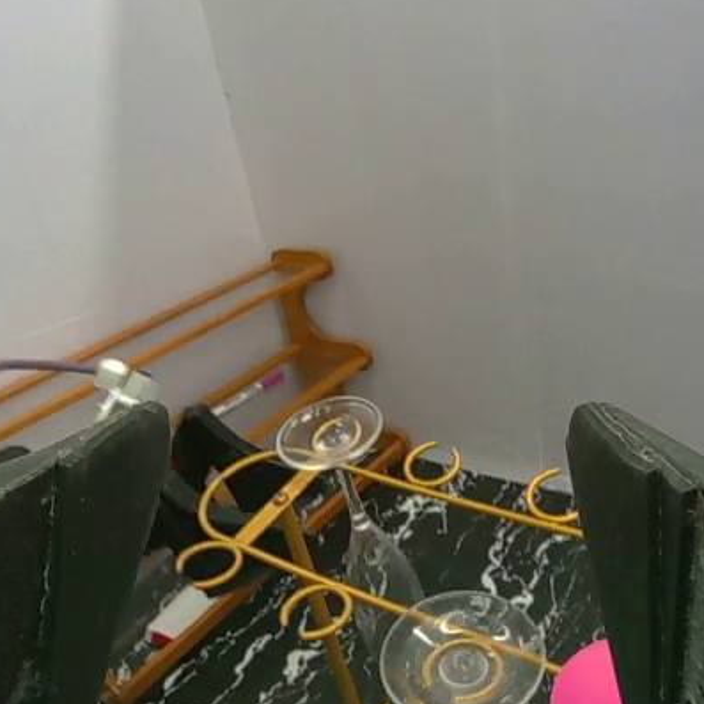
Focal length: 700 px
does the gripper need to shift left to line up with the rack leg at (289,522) Yes.
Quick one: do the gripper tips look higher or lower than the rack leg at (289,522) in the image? Higher.
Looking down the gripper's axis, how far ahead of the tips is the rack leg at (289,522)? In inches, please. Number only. 4
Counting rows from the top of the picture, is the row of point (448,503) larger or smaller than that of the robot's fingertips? Larger.
